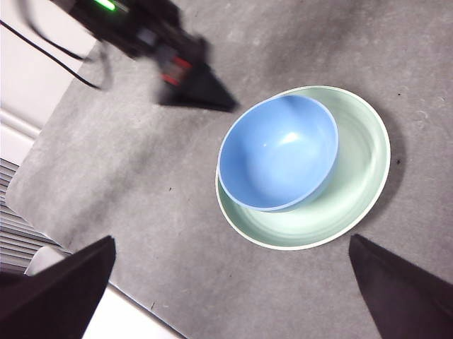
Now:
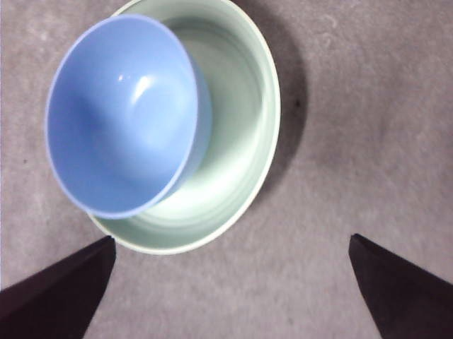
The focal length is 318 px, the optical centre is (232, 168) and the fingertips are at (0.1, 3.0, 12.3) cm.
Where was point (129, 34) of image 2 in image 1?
[291, 107]
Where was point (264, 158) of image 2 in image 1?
[373, 194]
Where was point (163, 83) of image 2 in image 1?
[303, 140]
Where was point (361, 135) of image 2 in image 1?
[447, 184]
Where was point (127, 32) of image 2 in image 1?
[290, 105]
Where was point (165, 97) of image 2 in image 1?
[302, 149]
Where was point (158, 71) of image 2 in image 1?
[303, 132]
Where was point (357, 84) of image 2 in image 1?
[443, 152]
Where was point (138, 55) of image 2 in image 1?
[291, 121]
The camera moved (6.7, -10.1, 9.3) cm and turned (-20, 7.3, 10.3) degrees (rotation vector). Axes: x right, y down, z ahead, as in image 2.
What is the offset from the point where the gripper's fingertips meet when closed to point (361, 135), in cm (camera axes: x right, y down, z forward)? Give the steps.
Match in image 1: (447, 184)
Lens distortion: small
Corrected for the turn = (447, 184) rotated by (20, -7.3, -10.3) degrees = (393, 38)
Shift in y = 38 − 135 = -97 px
Pixels from centre = 38 − 168 = -130 px
Depth = (focal length × move down − pixels from centre × move ahead) ÷ shift = (318 × (-10.1) − (-130) × 9.3) ÷ (-97) = (-3211.8 − (-1209)) ÷ (-97) = -2002.8 ÷ (-97) = 20.6 cm
Right of the camera = (x − centre x) × depth ÷ focal length = (361 − 232) × 20.6 ÷ 318 = 8.4 cm
Down from the camera = (y − centre y) × depth ÷ focal length = (135 − 168) × 20.6 ÷ 318 = -2.1 cm
From the fingertips = (right, down, depth) − fingertips = (8.4, -2.1, 20.6) − (0.1, 3.0, 12.3) = (8.3, -5.1, 8.3) cm
Between the fingers? no
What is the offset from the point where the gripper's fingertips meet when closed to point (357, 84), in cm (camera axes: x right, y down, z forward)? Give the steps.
Match in image 1: (443, 152)
Lens distortion: small
Corrected for the turn = (443, 152) rotated by (20, -7.3, -10.3) degrees = (390, 3)
Shift in y = 3 − 84 = -81 px
Pixels from centre = 3 − 168 = -165 px
Depth = (focal length × move down − pixels from centre × move ahead) ÷ shift = (318 × (-10.1) − (-165) × 9.3) ÷ (-81) = (-3211.8 − (-1534.5)) ÷ (-81) = -1677.3 ÷ (-81) = 20.7 cm
Right of the camera = (x − centre x) × depth ÷ focal length = (357 − 232) × 20.7 ÷ 318 = 8.1 cm
Down from the camera = (y − centre y) × depth ÷ focal length = (84 − 168) × 20.7 ÷ 318 = -5.5 cm
From the fingertips = (right, down, depth) − fingertips = (8.1, -5.5, 20.7) − (0.1, 3.0, 12.3) = (8.0, -8.5, 8.4) cm
Between the fingers? no
